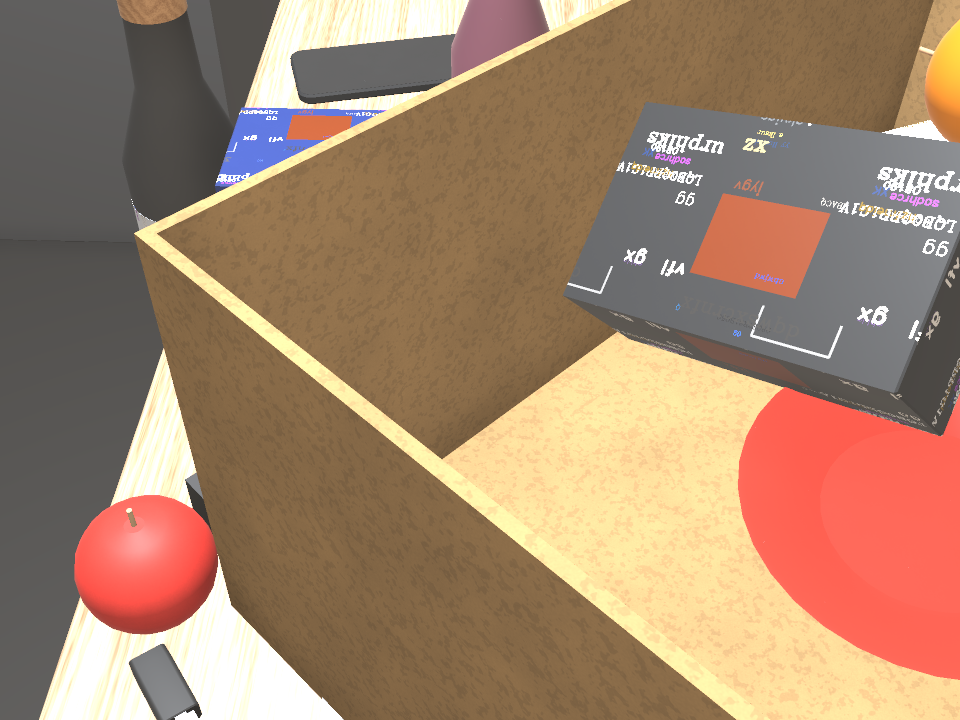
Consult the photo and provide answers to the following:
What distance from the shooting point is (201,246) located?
1.257 ft

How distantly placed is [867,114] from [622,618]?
60.5cm

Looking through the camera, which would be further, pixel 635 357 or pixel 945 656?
pixel 635 357

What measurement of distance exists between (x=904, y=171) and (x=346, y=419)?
23.0 centimetres

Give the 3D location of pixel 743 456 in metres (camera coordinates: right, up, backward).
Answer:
(0.107, -0.039, -0.444)

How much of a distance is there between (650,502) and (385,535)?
10.01 inches

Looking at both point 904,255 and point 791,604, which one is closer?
point 904,255

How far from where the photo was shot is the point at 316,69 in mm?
866

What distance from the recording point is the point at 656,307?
448 mm

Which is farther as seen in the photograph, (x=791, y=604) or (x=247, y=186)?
(x=791, y=604)

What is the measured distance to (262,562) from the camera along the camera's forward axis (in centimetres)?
44.6

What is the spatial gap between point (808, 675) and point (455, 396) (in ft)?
0.697

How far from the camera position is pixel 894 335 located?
0.385 meters

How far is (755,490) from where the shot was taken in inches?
17.09

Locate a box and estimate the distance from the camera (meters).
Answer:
(787,257), 0.420 meters

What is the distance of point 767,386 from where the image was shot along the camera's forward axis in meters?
0.623

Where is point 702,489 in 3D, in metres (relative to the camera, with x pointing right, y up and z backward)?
(0.115, -0.067, -0.568)

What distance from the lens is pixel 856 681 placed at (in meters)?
0.489
